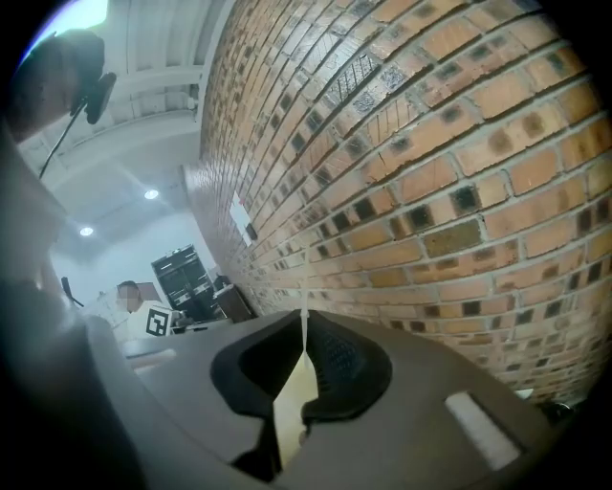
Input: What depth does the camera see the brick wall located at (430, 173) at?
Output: 18.8 cm from the camera.
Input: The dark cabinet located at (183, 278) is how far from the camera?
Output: 441.4 cm from the camera.
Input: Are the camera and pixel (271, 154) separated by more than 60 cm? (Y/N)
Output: N
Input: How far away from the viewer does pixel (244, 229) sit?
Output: 92.5 cm, roughly.
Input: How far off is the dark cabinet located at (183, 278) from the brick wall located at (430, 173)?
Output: That's roughly 663.4 cm.
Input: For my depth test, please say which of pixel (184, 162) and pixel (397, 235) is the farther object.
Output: It's pixel (184, 162).
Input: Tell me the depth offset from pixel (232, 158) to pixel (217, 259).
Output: My estimate is 286.5 cm.
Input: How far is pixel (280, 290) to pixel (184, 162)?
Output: Around 160.0 cm, point to point.
